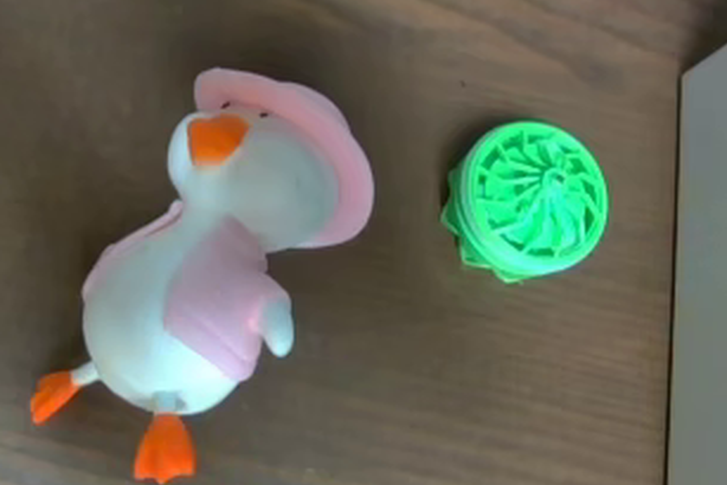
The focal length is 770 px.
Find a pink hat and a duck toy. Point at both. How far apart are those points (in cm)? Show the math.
Pink hat: at (223, 86), depth ≈ 22.4 cm
Duck toy: at (188, 306), depth ≈ 20.5 cm
Difference in the image plane ≈ 6.5 cm
Depth difference = 22.4 - 20.5 = 1.9 cm
Straight-line distance = √(difference in the image plane² + depth difference²) = √(6.5² + 1.9²) = 6.8 cm
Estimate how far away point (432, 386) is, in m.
0.264
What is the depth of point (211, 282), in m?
0.209
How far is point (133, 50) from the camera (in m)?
0.265
